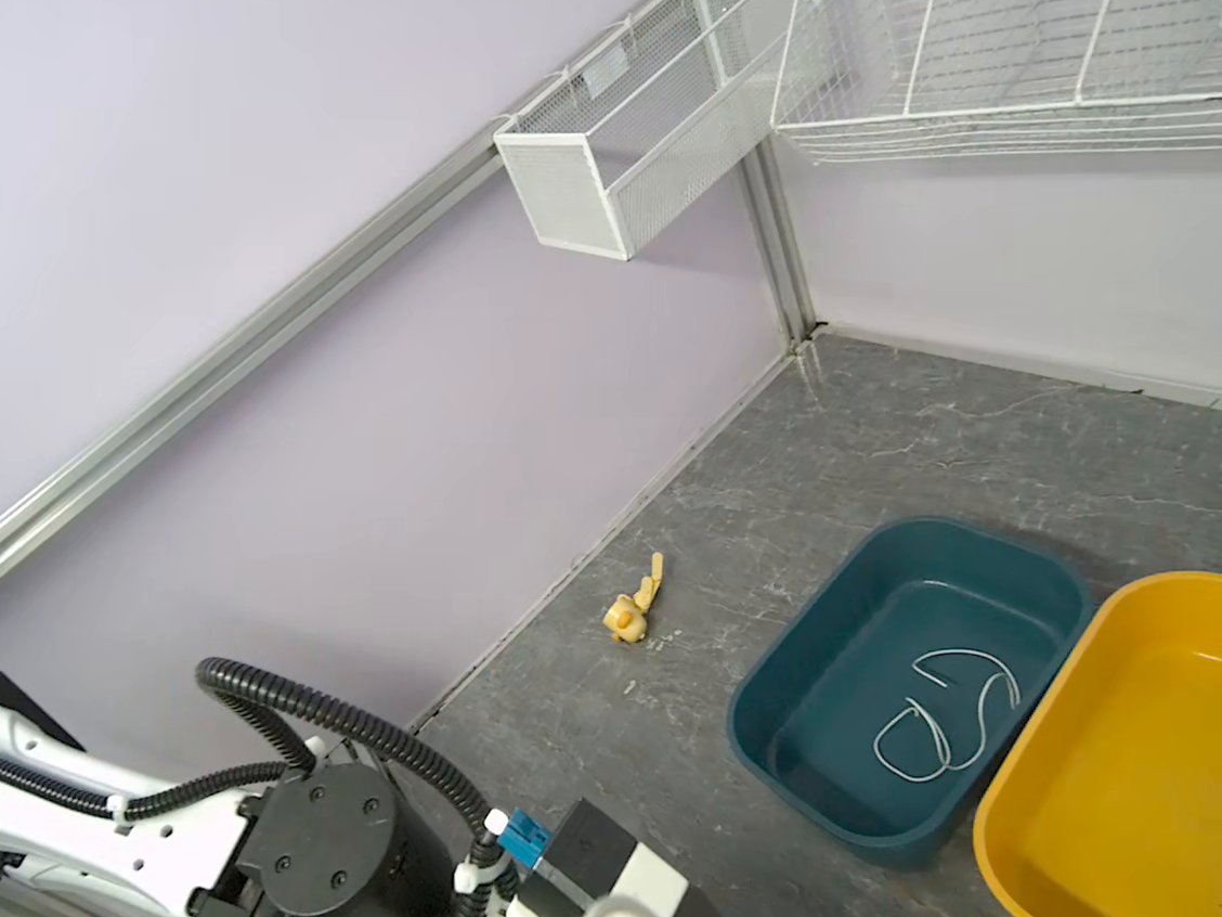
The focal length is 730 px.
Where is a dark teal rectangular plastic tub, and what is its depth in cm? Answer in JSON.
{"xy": [939, 586], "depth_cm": 60.0}
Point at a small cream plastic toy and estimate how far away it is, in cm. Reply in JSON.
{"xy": [628, 614], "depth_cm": 71.0}
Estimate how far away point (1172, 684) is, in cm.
47.8
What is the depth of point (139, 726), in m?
0.689
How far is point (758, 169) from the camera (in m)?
0.831
